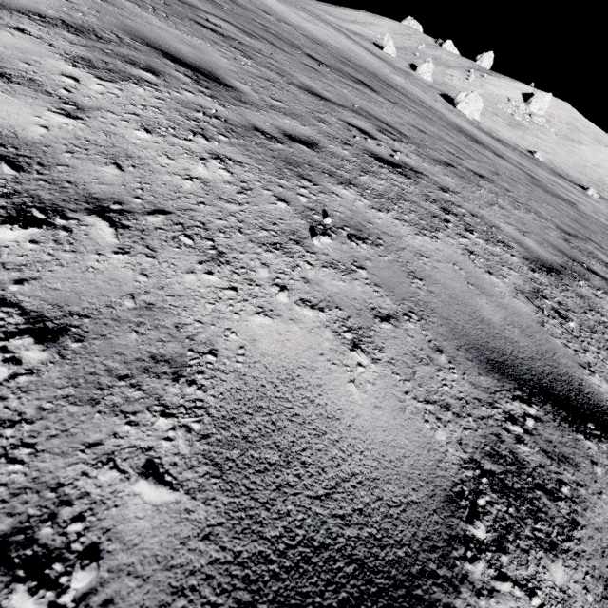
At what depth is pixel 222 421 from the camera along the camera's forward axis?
867 mm

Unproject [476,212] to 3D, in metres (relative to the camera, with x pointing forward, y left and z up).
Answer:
(3.84, -2.18, 1.16)

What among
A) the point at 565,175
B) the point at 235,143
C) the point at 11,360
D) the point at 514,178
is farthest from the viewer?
the point at 565,175

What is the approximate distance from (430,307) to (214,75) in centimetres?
322

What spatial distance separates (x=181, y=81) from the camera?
2588mm

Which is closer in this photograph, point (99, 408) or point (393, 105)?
point (99, 408)

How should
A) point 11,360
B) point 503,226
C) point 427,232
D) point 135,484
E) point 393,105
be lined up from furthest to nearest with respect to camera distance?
point 393,105 > point 503,226 > point 427,232 > point 11,360 > point 135,484

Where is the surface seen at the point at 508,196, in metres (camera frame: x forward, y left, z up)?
(6.21, -4.18, 2.20)

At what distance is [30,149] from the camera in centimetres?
135

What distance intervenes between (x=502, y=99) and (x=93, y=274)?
222 ft

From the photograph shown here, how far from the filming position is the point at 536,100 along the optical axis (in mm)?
50719

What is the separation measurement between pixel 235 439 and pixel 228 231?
960mm

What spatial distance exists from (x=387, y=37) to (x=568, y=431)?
199 feet

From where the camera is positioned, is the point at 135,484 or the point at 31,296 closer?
the point at 135,484

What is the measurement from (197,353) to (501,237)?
3.77m

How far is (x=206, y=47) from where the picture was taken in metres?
3.87

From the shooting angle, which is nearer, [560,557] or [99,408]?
[99,408]

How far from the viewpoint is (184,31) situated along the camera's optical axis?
399cm

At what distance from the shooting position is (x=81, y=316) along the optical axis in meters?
0.92

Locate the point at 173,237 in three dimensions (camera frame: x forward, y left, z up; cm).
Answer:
(129, 55, 28)

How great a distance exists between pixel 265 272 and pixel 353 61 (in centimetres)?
1814

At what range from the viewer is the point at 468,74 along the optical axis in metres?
53.7

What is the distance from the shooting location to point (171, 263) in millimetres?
1188
